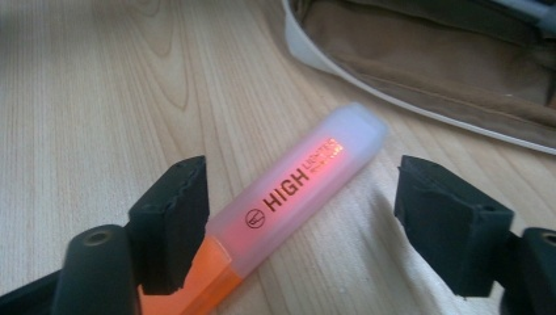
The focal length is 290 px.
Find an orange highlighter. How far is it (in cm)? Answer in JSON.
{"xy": [274, 205], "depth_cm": 10.6}
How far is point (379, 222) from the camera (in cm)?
11.3
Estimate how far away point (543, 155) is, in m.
0.117
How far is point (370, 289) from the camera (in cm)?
10.4
